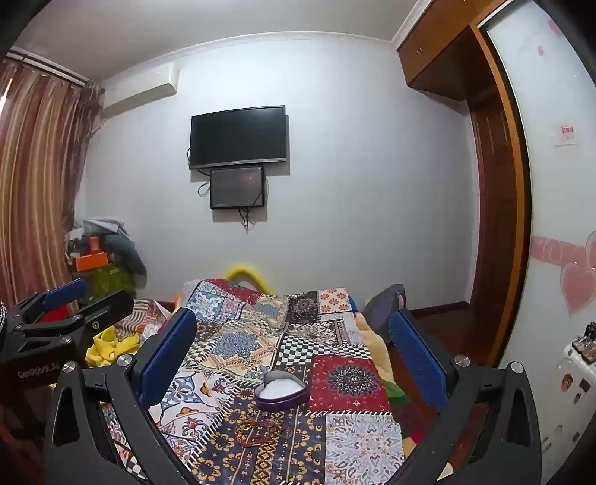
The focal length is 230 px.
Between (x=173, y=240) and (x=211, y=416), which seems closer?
(x=211, y=416)

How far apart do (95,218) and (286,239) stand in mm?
1577

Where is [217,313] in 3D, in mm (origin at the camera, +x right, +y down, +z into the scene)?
(-274, 251, 813)

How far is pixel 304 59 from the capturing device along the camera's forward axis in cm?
142.4

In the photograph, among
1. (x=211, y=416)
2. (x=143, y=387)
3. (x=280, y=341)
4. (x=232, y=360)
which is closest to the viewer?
(x=143, y=387)

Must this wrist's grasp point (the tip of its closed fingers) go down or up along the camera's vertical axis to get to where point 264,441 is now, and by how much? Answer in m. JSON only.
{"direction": "down", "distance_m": 0.269}

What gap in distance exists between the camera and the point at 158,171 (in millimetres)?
1579

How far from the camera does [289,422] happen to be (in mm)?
313

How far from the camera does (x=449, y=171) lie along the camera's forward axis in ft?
5.11

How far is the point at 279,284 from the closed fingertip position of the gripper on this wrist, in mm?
1610

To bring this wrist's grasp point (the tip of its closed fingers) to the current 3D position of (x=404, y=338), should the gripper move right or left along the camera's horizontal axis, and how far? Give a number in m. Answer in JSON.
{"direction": "right", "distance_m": 0.058}

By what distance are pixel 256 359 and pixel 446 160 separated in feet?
6.67

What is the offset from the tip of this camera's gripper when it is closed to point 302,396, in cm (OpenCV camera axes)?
(2.1, 23.9, 23.2)

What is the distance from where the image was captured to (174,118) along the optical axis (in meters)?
1.51

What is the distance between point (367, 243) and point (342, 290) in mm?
774

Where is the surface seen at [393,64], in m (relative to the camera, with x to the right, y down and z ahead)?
(0.921, -1.618, 1.404)

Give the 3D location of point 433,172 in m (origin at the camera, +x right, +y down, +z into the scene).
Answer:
(1.186, -0.613, 1.563)

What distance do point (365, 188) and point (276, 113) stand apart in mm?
850

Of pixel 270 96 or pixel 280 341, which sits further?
pixel 270 96

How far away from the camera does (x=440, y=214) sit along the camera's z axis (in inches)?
63.75

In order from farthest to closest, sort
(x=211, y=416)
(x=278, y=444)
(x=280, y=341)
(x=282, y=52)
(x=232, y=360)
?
(x=282, y=52) → (x=280, y=341) → (x=232, y=360) → (x=211, y=416) → (x=278, y=444)

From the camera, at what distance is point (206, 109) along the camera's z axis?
4.929ft

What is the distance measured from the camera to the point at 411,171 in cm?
156.9

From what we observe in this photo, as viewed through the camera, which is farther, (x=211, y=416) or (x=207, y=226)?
(x=207, y=226)

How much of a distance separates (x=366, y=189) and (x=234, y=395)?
1.56 meters

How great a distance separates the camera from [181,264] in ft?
5.58

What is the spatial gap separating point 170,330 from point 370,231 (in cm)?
169.4
